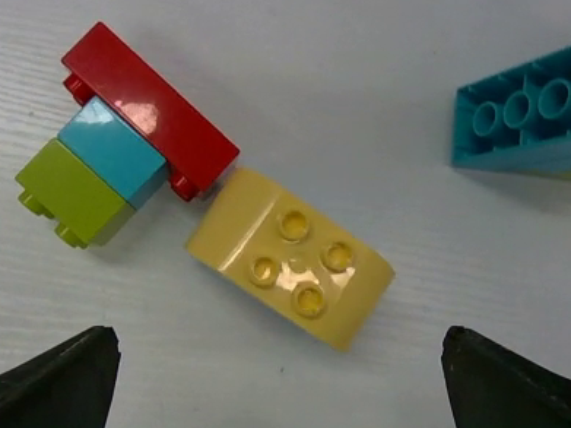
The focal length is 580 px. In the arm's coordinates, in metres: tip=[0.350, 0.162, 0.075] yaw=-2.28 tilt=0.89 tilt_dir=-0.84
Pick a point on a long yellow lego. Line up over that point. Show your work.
Long yellow lego: at (260, 235)
Spot straight below the gripper: (251, 319)
Offset right in the image ≈ -0.003 m
Offset up in the image ≈ 0.028 m
Image right, in the arm's axes = (cos(yaw), sin(yaw)) = (cos(-2.28), sin(-2.28)) = (-0.651, -0.759)
Image up, in the arm's axes = (-sin(yaw), cos(yaw)) = (0.759, -0.651)
Move = offset right × image right + offset up × image up = -0.003 × (-0.651, -0.759) + 0.028 × (0.759, -0.651) = (0.023, -0.016) m
Goal = tip + move = (0.350, 0.162) + (0.023, -0.016) = (0.373, 0.146) m
Length of the move = √(0.023² + (-0.016)²) = 0.028 m
Lined up before the move (within 0.02 m)? 0.028 ≥ 0.02, so no
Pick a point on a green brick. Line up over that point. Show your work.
Green brick: at (63, 189)
Spot straight below the gripper: (251, 319)
Offset right in the image ≈ -0.063 m
Offset up in the image ≈ 0.045 m
Image right, in the arm's axes = (cos(yaw), sin(yaw)) = (cos(-2.28), sin(-2.28)) = (-0.651, -0.759)
Image up, in the arm's axes = (-sin(yaw), cos(yaw)) = (0.759, -0.651)
Move = offset right × image right + offset up × image up = -0.063 × (-0.651, -0.759) + 0.045 × (0.759, -0.651) = (0.075, 0.019) m
Goal = tip + move = (0.350, 0.162) + (0.075, 0.019) = (0.425, 0.181) m
Length of the move = √(0.075² + 0.019²) = 0.077 m
Lined up before the move (within 0.02 m)? 0.077 ≥ 0.02, so no
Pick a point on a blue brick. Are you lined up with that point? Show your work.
Blue brick: at (555, 111)
Spot straight below the gripper: (251, 319)
Offset right in the image ≈ 0.098 m
Offset up in the image ≈ 0.071 m
Image right, in the arm's axes = (cos(yaw), sin(yaw)) = (cos(-2.28), sin(-2.28)) = (-0.651, -0.759)
Image up, in the arm's axes = (-sin(yaw), cos(yaw)) = (0.759, -0.651)
Move = offset right × image right + offset up × image up = 0.098 × (-0.651, -0.759) + 0.071 × (0.759, -0.651) = (-0.010, -0.121) m
Goal = tip + move = (0.350, 0.162) + (-0.010, -0.121) = (0.340, 0.041) m
Length of the move = √((-0.010)² + (-0.121)²) = 0.121 m
Lined up (within 0.02 m)? 0.121 ≥ 0.02, so no
